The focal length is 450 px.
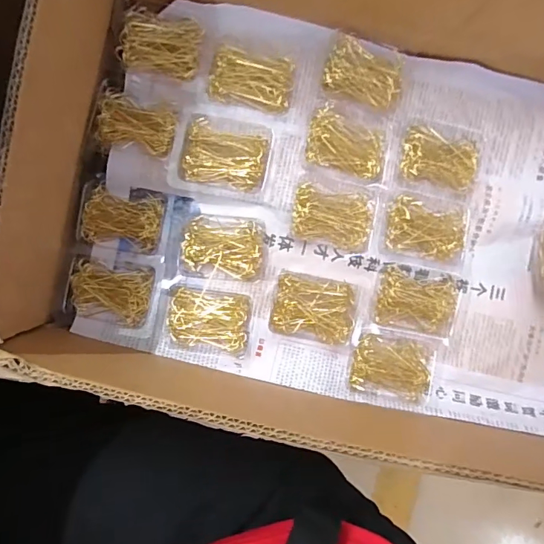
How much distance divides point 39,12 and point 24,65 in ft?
0.098

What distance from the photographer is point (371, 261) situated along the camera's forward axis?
443 mm

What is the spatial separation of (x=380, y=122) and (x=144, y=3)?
23.6 centimetres

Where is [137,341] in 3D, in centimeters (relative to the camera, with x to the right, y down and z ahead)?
(-12.7, 6.5, 40.3)

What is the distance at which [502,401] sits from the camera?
0.454m

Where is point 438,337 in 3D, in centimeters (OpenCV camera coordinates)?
(15.4, 6.4, 44.9)

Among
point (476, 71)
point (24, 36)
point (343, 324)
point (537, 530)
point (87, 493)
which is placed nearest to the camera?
point (24, 36)

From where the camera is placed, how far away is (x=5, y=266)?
251 millimetres

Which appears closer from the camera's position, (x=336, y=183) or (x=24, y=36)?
(x=24, y=36)

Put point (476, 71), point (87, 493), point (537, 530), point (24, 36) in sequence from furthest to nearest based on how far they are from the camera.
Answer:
point (537, 530), point (476, 71), point (87, 493), point (24, 36)

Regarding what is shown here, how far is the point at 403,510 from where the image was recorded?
107.2 centimetres

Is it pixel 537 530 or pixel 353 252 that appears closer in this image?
pixel 353 252

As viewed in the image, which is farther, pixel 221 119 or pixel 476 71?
pixel 476 71

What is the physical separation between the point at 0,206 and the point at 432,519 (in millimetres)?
1175

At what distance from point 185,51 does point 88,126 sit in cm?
10.5

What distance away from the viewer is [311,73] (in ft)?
1.448

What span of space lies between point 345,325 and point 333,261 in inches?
2.39

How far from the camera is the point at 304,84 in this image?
1.441ft

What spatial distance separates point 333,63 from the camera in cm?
43.1

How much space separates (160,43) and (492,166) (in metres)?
0.326

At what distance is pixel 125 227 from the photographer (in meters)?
0.403

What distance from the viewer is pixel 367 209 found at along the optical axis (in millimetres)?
424

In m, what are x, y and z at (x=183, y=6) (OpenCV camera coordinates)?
(-0.082, -0.231, 0.417)
